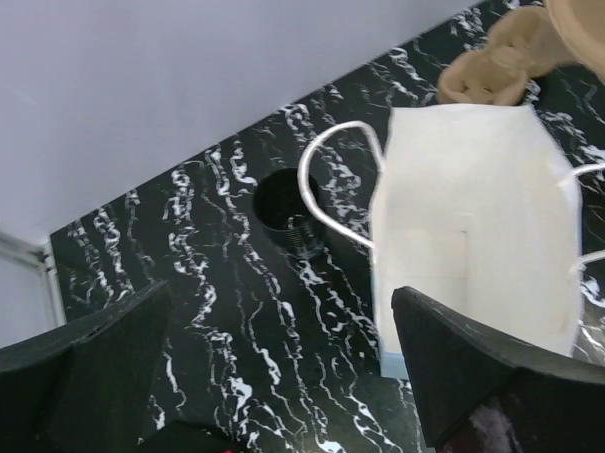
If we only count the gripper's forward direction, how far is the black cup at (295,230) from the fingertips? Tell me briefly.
The approach-axis offset between the TCP and the black cup at (295,230) is 22.5 centimetres.
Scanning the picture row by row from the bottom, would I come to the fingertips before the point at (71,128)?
Yes.
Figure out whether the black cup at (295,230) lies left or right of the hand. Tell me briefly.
The lateral correction needed for the black cup at (295,230) is to the right.
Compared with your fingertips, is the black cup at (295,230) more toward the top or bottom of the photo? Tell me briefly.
The black cup at (295,230) is closer to the top edge than the fingertips.
